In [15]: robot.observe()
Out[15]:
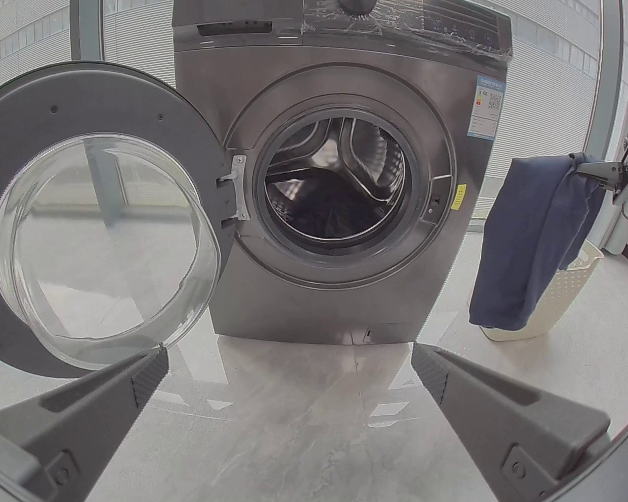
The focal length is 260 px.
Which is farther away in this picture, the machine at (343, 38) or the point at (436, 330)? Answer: the point at (436, 330)
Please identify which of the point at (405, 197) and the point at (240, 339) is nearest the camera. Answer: the point at (405, 197)
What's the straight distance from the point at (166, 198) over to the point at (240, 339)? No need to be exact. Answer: about 54 centimetres
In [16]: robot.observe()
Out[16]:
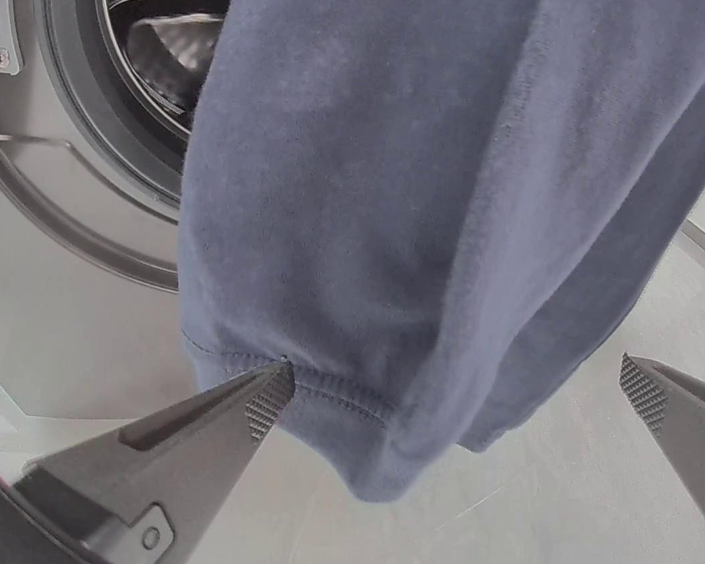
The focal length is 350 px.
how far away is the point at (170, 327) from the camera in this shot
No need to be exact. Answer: about 30 centimetres
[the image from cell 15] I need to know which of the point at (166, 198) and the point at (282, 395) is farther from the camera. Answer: the point at (282, 395)
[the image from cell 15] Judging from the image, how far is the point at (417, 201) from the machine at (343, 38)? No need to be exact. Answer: about 32 centimetres
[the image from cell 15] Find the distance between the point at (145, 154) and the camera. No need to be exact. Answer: about 26 centimetres
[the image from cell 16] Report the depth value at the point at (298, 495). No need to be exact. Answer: about 41 centimetres
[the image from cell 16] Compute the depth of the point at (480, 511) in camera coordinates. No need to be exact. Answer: about 43 centimetres
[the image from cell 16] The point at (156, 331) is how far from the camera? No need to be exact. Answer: about 30 centimetres
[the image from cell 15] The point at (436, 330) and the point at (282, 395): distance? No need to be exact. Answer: about 53 centimetres
